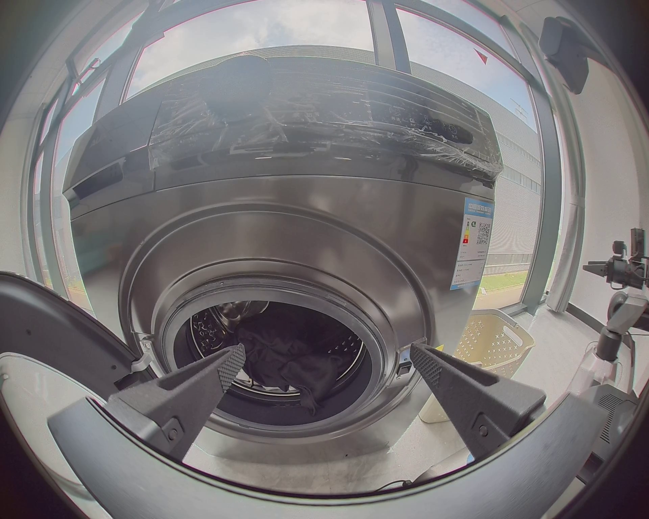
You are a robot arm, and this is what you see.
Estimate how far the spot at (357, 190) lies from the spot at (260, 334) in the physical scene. The real-world distance between the spot at (260, 334) and the spot at (357, 190) is approximately 13.8 in.
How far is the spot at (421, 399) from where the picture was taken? From where the picture was taken, the spot at (421, 399) is about 10.7 in away.
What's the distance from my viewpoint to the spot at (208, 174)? Measured from the camera, the spot at (208, 174) is 4.8 in away.
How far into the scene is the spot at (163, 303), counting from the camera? The distance from the camera to the spot at (163, 303) comes out to 6.4 in.
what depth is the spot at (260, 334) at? The spot at (260, 334) has a depth from the camera of 13.9 in.
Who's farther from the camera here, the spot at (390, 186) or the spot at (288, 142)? Of the pair the spot at (390, 186) and the spot at (288, 142), the one farther out is the spot at (390, 186).
